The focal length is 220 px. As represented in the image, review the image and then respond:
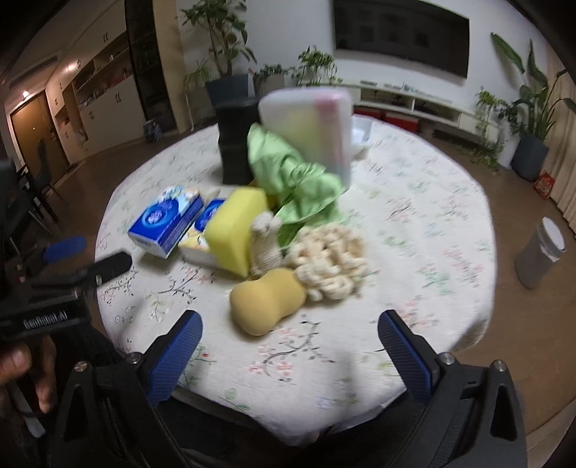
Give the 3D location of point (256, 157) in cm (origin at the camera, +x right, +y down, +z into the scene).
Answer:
(-3.2, -9.2, 20.4)

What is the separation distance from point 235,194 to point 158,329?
0.134 metres

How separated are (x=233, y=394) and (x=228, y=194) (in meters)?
0.234

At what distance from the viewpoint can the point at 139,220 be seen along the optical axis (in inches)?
7.10

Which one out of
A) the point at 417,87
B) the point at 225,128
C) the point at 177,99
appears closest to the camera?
the point at 225,128

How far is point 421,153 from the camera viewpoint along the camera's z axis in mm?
348

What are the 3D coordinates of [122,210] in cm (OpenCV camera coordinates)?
(-27.9, -6.6, 28.9)

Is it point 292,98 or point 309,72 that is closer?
point 292,98

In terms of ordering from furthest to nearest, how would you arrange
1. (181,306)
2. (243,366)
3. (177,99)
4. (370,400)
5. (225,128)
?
1. (177,99)
2. (225,128)
3. (181,306)
4. (243,366)
5. (370,400)

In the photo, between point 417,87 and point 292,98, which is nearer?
point 292,98

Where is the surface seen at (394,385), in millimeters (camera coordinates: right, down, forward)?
(73, 94, 120)

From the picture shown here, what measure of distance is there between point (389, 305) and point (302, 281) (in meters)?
0.077

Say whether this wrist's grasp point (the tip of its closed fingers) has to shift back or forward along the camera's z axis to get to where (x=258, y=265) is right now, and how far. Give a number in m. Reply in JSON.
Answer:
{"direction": "forward", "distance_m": 0.033}

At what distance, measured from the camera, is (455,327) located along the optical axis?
13.9cm

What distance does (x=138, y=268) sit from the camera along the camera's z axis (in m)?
0.206

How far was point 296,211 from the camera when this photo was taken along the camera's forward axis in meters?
0.197

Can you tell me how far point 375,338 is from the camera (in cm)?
14.6

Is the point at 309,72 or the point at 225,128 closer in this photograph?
the point at 225,128

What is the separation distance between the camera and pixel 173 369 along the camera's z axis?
73 millimetres

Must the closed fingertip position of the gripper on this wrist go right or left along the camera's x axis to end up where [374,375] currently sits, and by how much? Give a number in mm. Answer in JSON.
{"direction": "right", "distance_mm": 58}

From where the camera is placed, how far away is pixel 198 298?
178 mm

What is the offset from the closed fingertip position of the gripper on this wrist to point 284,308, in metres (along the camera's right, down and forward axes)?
(-0.004, 0.002, 0.013)

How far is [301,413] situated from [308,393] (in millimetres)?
15

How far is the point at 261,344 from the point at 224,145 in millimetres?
230

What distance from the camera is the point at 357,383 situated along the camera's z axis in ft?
0.409

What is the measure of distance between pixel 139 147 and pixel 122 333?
2872 millimetres

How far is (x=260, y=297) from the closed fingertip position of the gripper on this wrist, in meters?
0.022
